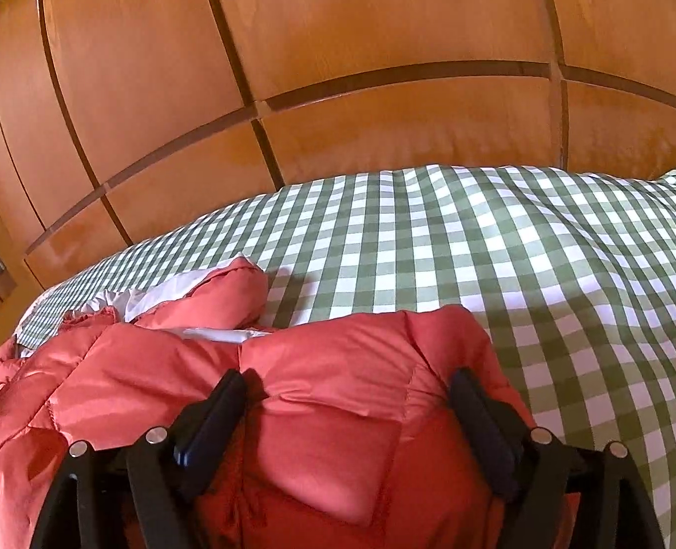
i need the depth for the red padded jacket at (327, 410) Close to 0.095 m.
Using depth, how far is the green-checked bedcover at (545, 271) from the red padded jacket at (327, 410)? About 0.181 m apart.
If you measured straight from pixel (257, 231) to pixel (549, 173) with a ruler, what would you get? ~0.348 m
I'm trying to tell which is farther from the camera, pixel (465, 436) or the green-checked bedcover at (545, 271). The green-checked bedcover at (545, 271) is the farther one.
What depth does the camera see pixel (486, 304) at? It's 0.182 m away.
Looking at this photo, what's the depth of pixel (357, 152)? Roughly 0.343 m.
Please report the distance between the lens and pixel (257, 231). Around 0.336 m.
